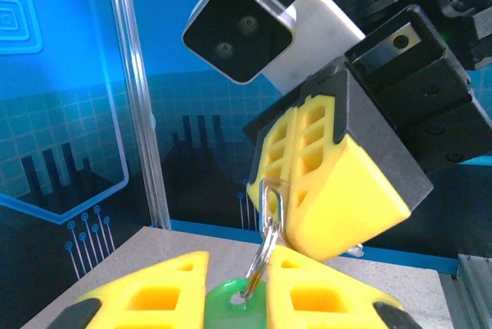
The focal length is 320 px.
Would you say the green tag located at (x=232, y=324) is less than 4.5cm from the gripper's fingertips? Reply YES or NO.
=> YES
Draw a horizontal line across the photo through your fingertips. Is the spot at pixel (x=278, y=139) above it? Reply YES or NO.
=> YES
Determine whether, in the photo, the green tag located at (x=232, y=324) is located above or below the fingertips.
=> below
